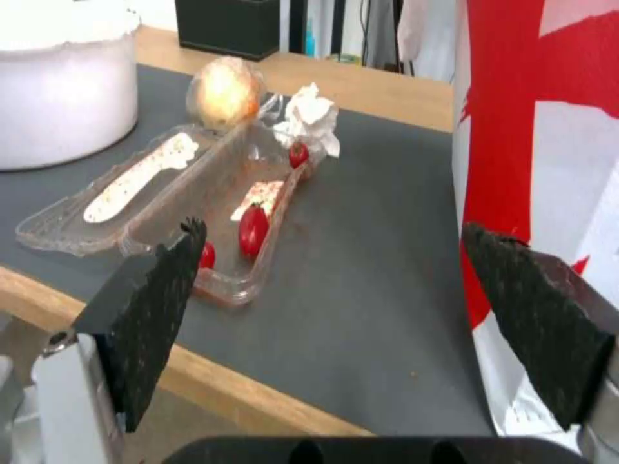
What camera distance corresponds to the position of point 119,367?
7.7 cm

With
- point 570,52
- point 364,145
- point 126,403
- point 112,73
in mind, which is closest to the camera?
point 126,403

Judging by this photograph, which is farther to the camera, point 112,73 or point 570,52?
point 112,73

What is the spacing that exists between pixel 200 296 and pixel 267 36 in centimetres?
60.8

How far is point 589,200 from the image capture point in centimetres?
12.6

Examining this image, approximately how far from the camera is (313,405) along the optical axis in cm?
18.3

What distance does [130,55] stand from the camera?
0.359 metres

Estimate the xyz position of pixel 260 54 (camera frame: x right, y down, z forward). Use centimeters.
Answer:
(-10.9, -29.5, 69.8)

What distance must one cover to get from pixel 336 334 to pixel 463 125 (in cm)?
13.5

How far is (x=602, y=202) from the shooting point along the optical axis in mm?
122

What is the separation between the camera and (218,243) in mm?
268

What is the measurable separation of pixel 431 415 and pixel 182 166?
0.919 ft

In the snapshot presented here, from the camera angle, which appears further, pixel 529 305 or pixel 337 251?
pixel 337 251

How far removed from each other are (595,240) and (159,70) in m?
0.634

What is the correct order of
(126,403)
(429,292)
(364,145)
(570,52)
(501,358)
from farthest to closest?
(364,145) > (429,292) > (501,358) > (570,52) > (126,403)

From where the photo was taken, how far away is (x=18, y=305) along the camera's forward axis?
231 mm

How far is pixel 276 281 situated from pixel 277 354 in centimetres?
5.4

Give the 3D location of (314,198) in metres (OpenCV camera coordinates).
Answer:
(0.006, -0.026, 0.334)

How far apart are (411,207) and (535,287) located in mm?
251

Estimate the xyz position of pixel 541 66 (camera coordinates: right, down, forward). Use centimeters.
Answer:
(10.3, -5.5, 13.8)

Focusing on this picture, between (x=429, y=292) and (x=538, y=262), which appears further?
(x=429, y=292)

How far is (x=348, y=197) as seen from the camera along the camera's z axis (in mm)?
342

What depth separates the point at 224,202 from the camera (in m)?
0.306
